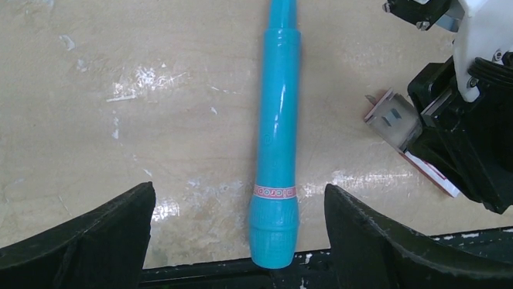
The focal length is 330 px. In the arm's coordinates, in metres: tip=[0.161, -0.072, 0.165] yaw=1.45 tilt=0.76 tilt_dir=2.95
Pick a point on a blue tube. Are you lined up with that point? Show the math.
Blue tube: pixel (273, 204)
Going straight down, the gripper lands at: (235, 148)
Error right in the picture: about 0.030 m
Error up in the picture: about -0.042 m
Picture right, in the arm's axes = (cos(yaw), sin(yaw)) = (cos(1.45), sin(1.45)) = (0.121, 0.993)
Picture up, in the arm's axes = (-sin(yaw), cos(yaw)) = (-0.993, 0.121)
Move = error right * picture right + error up * picture up = 0.030 * (0.121, 0.993) + (-0.042) * (-0.993, 0.121) = (0.045, 0.025) m
Goal = tip + move = (0.161, -0.072) + (0.045, 0.025) = (0.206, -0.047) m
Distance to move = sqrt(0.045^2 + 0.025^2) = 0.051 m
Lined up (within 0.02 m)? 0.051 >= 0.02, so no
